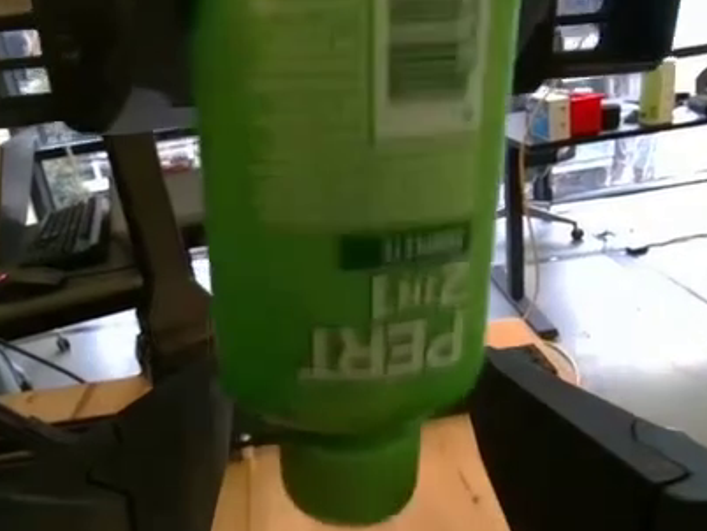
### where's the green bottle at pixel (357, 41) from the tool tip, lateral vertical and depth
Left 0.5 cm, up 5.7 cm and back 3.2 cm.

